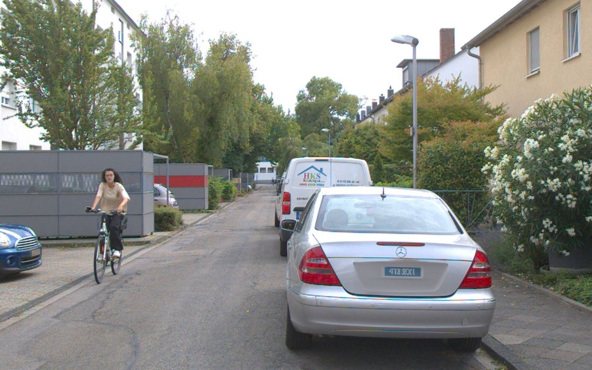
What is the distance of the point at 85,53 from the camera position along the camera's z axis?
74.7ft

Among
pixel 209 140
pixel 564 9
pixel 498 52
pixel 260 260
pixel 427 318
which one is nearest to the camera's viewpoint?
pixel 427 318

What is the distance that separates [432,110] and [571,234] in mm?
9831

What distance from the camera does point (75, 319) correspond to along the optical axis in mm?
8089

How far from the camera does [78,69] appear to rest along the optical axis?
23323 millimetres

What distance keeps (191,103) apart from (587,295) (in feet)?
136

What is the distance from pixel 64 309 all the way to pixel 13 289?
241 cm

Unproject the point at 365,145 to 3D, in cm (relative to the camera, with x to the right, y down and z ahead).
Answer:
(352, -189, 3516)

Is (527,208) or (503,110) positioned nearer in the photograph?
(527,208)

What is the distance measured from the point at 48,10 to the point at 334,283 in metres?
19.6

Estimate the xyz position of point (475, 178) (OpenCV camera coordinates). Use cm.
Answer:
(391, -14, 1505)

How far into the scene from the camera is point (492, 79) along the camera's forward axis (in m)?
23.0

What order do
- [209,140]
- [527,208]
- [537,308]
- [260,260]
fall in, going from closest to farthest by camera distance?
[537,308] < [527,208] < [260,260] < [209,140]

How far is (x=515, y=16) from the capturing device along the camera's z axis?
19.7 metres

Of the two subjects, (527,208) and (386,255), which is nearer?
(386,255)

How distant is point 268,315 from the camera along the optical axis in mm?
8028

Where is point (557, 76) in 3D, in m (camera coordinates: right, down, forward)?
(6.69, -2.65, 17.59)

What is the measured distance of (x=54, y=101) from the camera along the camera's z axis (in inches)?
827

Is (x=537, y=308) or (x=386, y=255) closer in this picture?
(x=386, y=255)

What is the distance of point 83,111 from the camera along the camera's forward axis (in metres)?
22.9

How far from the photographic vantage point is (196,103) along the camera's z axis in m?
49.0

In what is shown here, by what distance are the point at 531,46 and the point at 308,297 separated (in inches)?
644

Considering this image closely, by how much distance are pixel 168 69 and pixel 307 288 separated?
4507 cm
